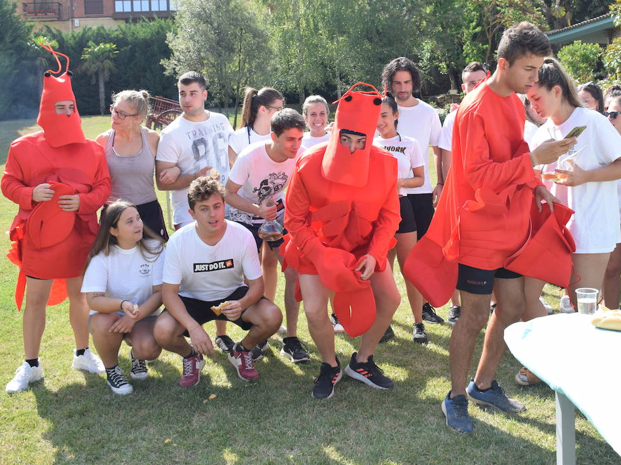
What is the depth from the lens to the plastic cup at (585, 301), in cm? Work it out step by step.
Opposite edges: (586, 287), (586, 314)
Actual span parallel to the image plane ≈ 12.7 cm
Apparent span = 314 − 287 = 27 px
Focal length ≈ 660 px
Distance from the camera = focal length × actual span / apparent span = 660 × 12.7 / 27 = 310.4 cm
